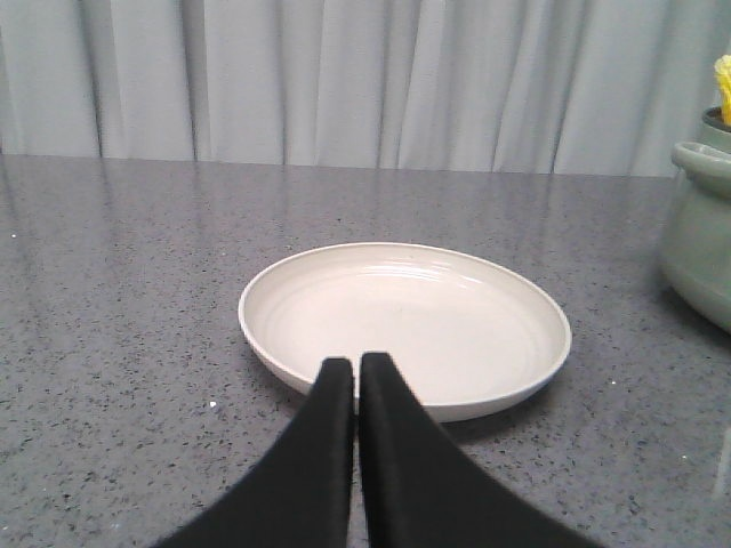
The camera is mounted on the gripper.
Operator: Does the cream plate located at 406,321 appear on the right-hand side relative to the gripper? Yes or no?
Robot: Yes
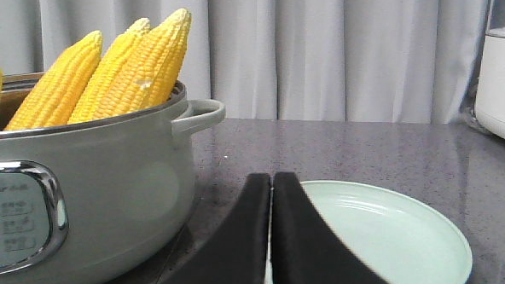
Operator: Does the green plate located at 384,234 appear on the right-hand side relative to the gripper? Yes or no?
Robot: Yes
